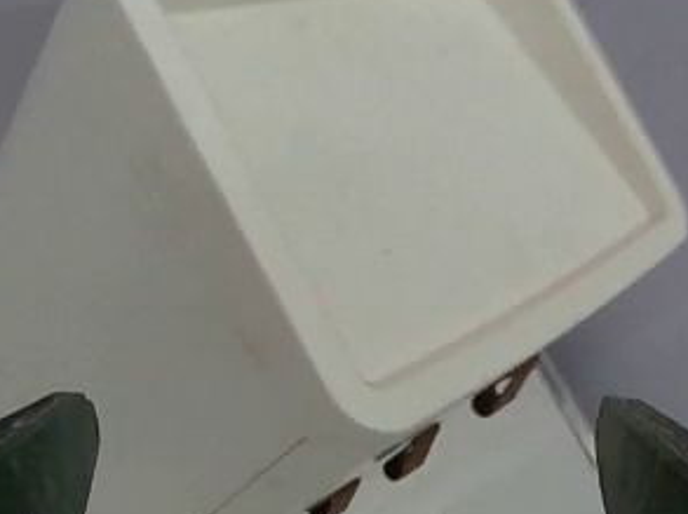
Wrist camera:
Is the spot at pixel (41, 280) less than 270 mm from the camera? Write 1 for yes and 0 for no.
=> 0
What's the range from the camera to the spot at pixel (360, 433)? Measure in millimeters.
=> Roughly 279 mm.
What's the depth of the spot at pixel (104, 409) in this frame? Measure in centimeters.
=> About 37.0 cm from the camera.
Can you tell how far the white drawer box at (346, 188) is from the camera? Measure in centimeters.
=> Approximately 35.2 cm.
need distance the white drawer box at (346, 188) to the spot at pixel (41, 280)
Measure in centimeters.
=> Roughly 12.9 cm in a straight line.
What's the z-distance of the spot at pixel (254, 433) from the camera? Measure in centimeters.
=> It's 31.0 cm away.
